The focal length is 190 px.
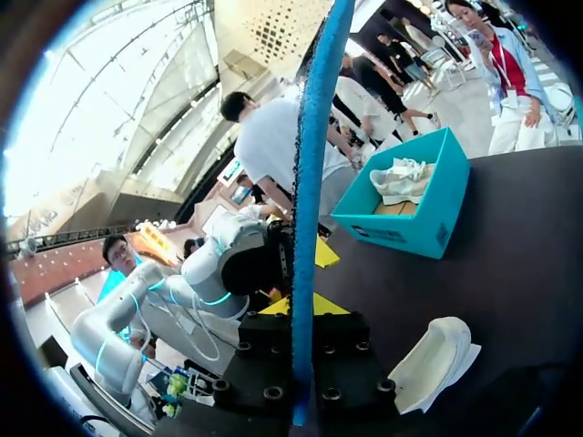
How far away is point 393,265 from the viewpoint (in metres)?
0.453

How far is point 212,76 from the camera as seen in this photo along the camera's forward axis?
399.4cm

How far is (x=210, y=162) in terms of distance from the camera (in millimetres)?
6421

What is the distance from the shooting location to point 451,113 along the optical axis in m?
1.904

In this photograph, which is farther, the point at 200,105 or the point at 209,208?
the point at 209,208

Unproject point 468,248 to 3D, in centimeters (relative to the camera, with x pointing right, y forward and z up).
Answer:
(33.2, 28.1, -5.1)

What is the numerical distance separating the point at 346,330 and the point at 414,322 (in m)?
0.332

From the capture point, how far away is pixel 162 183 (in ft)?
16.484

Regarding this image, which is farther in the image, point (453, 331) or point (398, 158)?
point (398, 158)

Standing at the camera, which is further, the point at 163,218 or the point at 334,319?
the point at 163,218

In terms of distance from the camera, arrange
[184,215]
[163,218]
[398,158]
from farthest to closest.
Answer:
1. [184,215]
2. [163,218]
3. [398,158]

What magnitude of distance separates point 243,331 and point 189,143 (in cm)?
689.1

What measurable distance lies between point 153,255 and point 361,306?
15.892 feet

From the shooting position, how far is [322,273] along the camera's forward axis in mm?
719

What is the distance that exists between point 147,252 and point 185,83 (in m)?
4.527

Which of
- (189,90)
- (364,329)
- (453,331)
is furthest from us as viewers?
(189,90)

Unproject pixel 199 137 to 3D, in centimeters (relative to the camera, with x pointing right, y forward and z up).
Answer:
(-360.0, 534.0, 293.0)

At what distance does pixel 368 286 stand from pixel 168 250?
493.4cm

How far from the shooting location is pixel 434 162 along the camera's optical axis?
454mm

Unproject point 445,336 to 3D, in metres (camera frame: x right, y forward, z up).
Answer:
(0.170, 0.154, -0.136)

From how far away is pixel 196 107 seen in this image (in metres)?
4.382

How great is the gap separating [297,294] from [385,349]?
0.372 m

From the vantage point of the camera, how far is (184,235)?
5664mm
